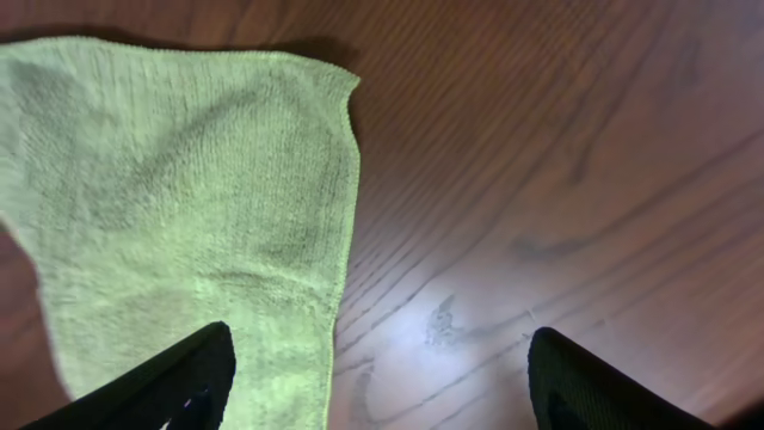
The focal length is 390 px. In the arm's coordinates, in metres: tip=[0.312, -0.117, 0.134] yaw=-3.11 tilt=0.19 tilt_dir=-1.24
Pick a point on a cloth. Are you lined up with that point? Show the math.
Cloth: pixel (179, 190)
Spot straight below the gripper: (393, 211)
Error right in the image ≈ -0.127 m
Error up in the image ≈ 0.013 m
Image right, in the arm's axes = (cos(yaw), sin(yaw)) = (cos(-3.11), sin(-3.11)) = (-1.000, -0.032)
Image up, in the arm's axes = (-sin(yaw), cos(yaw)) = (0.032, -1.000)
Move = error right × image right + error up × image up = -0.127 × (-1.000, -0.032) + 0.013 × (0.032, -1.000) = (0.127, -0.009) m
Goal = tip + move = (0.312, -0.117) + (0.127, -0.009) = (0.439, -0.126) m
Distance to move = √(0.127² + (-0.009)²) = 0.127 m
Lined up (within 0.02 m)? 0.127 ≥ 0.02, so no
